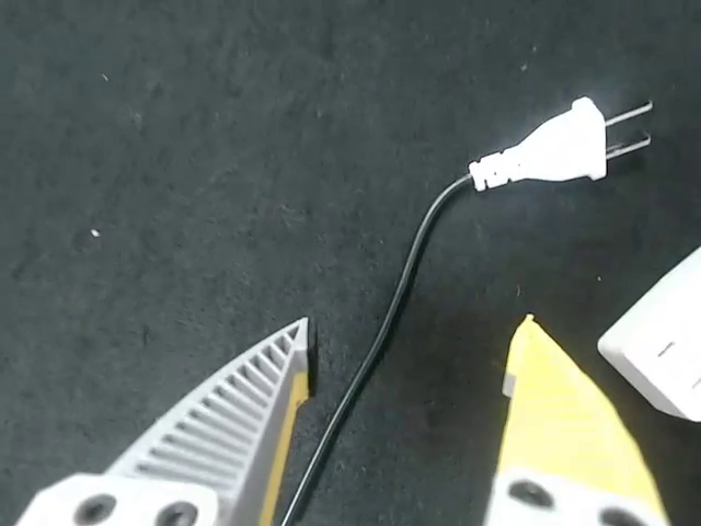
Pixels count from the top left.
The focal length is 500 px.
[request] Is the separation between pixel column 621, row 350 and the camera under 300 millimetres? Yes or no?
[reply] Yes.
[request] Depth reading at pixel column 285, row 193 (mm)?
[reply] Approximately 171 millimetres.
[request] Taking 390 millimetres as the threshold, is pixel column 633, row 248 beyond it from the camera? Yes or no?
[reply] No.
